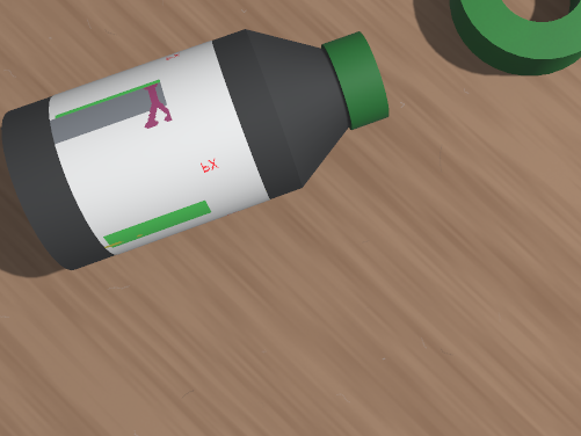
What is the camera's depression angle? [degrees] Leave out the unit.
82
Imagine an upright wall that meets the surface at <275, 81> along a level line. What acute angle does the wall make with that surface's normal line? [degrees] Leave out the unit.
33
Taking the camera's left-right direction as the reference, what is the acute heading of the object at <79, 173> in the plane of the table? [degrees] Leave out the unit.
20
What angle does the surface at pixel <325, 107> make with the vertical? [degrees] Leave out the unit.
46
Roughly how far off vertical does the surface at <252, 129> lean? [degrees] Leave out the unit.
67
